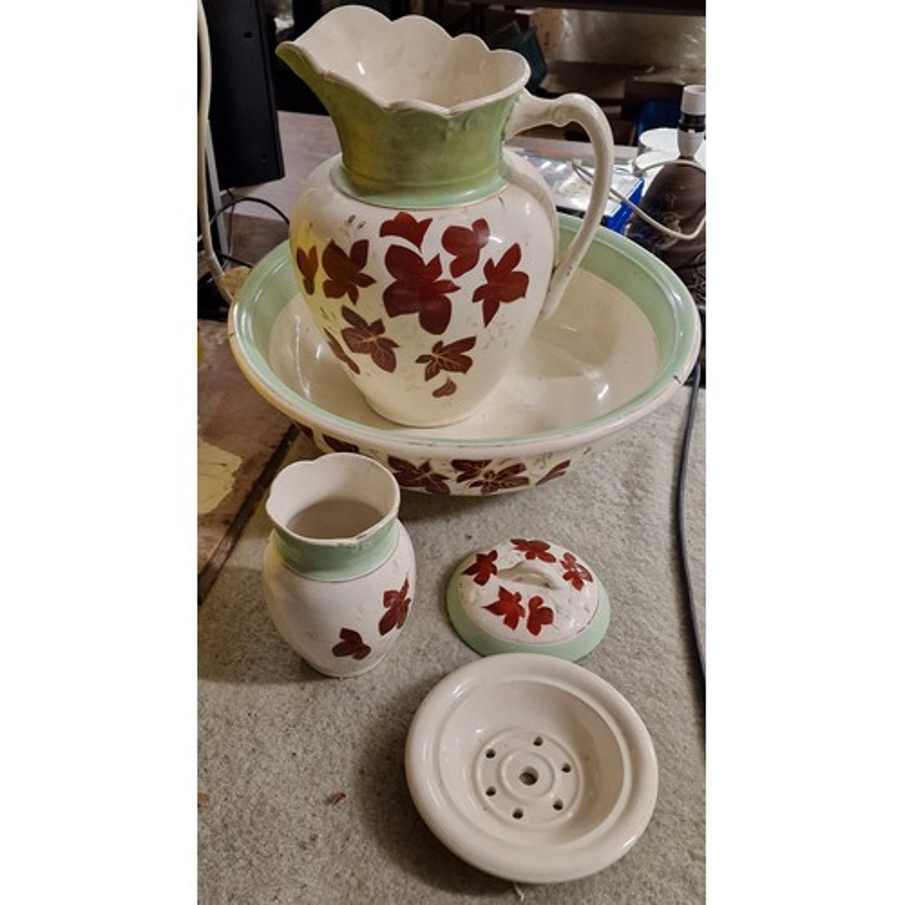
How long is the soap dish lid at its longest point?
11.1 centimetres

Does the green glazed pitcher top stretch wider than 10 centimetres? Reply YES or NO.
YES

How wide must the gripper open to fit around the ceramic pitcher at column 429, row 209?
27.0 centimetres

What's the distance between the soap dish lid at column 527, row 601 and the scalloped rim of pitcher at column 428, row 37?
39.2 centimetres

